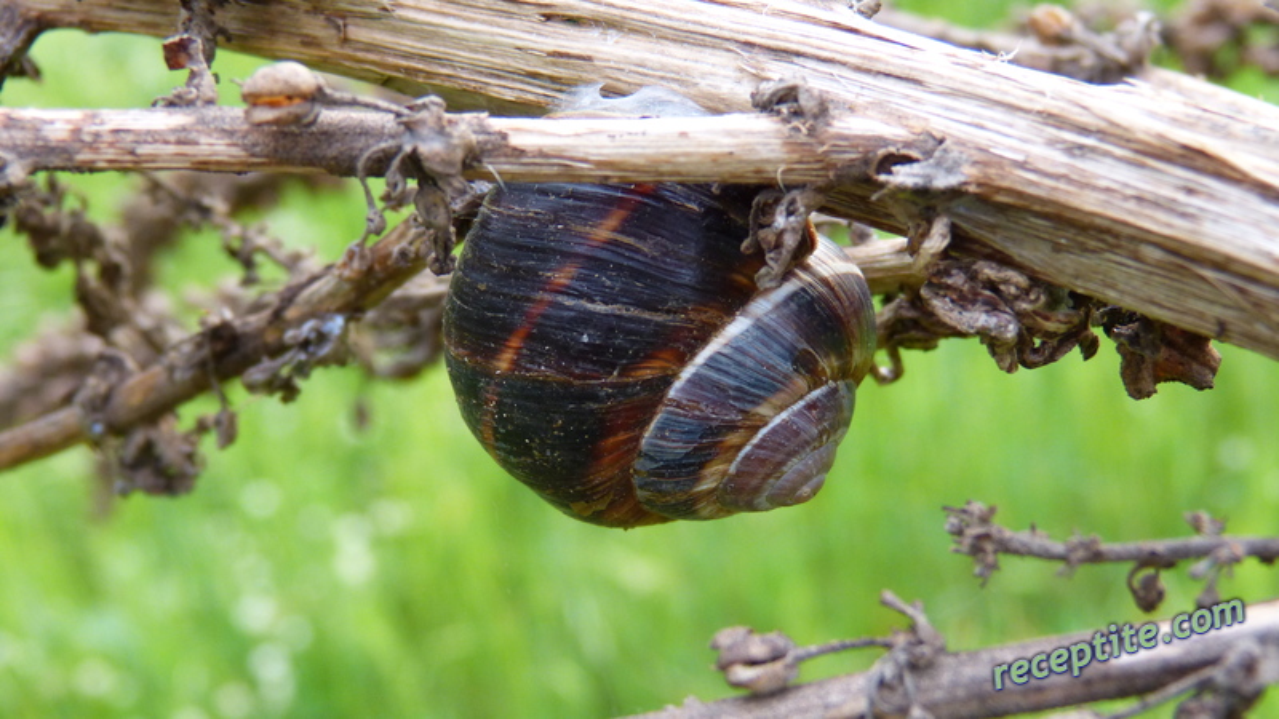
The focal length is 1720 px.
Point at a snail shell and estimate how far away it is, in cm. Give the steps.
Pixel: (653, 353)
Edges: (448, 299), (851, 405)
Apparent span = √((851 − 448)² + (405 − 299)²) = 417 px
True span ≈ 3.6 cm
Distance from the camera = focal length × true span ÷ apparent span = 1720 × 3.6 ÷ 417 = 14.8 cm
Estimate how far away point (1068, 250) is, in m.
0.13
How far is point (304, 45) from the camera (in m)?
0.16
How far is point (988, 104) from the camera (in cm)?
13.4
